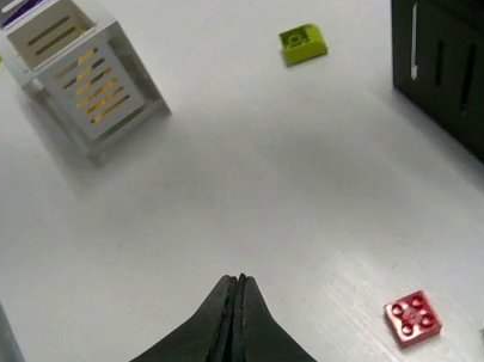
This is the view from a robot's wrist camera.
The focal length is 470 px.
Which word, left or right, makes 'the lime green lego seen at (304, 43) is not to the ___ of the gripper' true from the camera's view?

Left.

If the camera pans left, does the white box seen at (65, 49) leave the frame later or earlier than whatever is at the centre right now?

Later.

